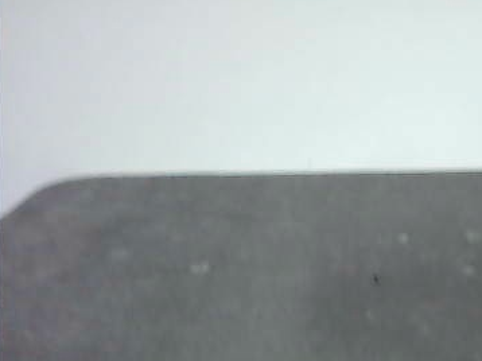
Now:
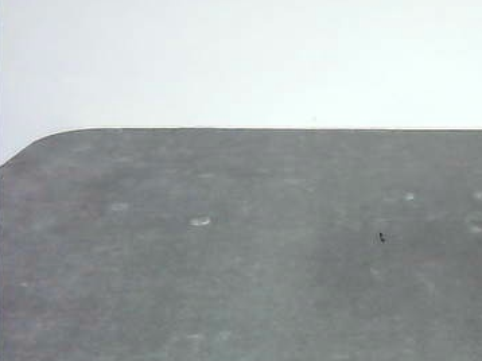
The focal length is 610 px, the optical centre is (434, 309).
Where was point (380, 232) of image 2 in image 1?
[375, 274]
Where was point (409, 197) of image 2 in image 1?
[403, 239]
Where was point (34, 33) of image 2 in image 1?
[37, 85]
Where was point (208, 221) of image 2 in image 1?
[206, 267]
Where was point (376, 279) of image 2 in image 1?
[371, 321]
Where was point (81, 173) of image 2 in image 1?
[82, 220]
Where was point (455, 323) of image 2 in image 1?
out of view
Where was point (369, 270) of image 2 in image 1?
[364, 312]
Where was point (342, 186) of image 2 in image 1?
[337, 229]
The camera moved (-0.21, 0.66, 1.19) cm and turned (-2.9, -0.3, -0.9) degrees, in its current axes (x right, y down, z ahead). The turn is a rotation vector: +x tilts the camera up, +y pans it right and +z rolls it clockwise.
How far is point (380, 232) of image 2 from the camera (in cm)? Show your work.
Same point in image 1: (375, 274)
Lens distortion: small
Corrected for the turn = (375, 274) rotated by (2.9, 0.3, 0.9) degrees = (379, 242)
Disparity in y = 242 - 232 = 10 px
Pixels from centre = 242 - 309 = -67 px
Depth = (focal length · move down - pixels from centre · move ahead) / disparity = (610 · 0.66 - (-67) · 1.19) / 10 = (402.6 - (-79.73)) / 10 = 482.33 / 10 = 48.2 cm
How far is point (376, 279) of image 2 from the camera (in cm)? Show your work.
Same point in image 1: (371, 321)
Lens distortion: small
Corrected for the turn = (371, 321) rotated by (2.9, 0.3, 0.9) degrees = (374, 289)
Disparity in y = 289 - 279 = 10 px
Pixels from centre = 289 - 309 = -20 px
Depth = (focal length · move down - pixels from centre · move ahead) / disparity = (610 · 0.66 - (-20) · 1.19) / 10 = (402.6 - (-23.8)) / 10 = 426.4 / 10 = 42.6 cm
